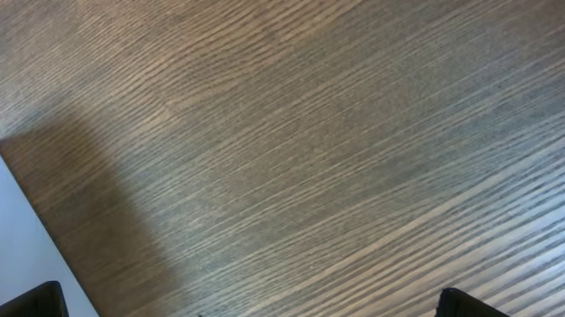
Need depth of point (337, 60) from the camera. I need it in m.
0.218 m.
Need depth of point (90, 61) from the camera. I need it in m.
0.223 m.
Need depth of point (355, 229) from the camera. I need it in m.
0.222 m.
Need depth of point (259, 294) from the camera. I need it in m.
0.226 m.
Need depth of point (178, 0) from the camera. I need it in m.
0.219 m.
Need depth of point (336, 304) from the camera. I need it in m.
0.224 m.
